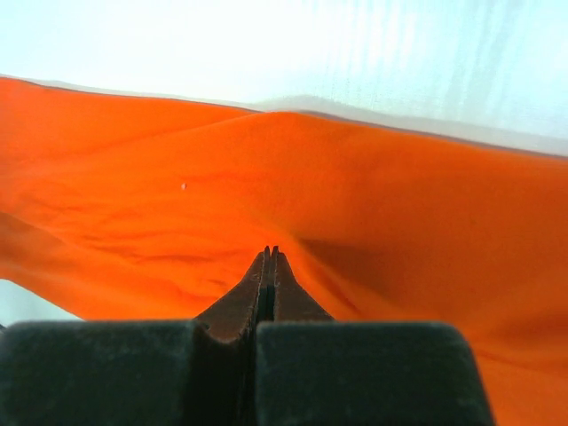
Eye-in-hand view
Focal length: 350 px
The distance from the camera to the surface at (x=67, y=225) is 25.6 cm.
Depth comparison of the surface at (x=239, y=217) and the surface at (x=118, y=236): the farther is the surface at (x=118, y=236).
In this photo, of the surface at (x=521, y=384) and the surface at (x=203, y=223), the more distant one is the surface at (x=203, y=223).
